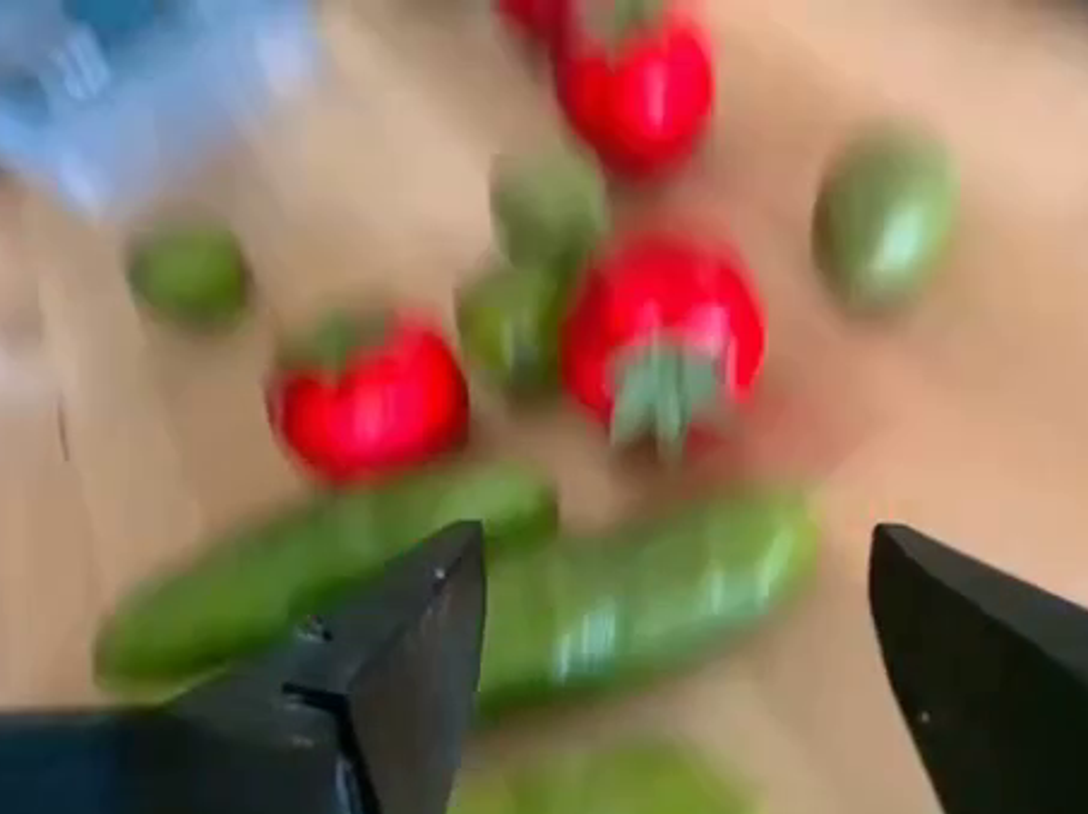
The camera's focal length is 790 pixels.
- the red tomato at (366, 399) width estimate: 64 mm
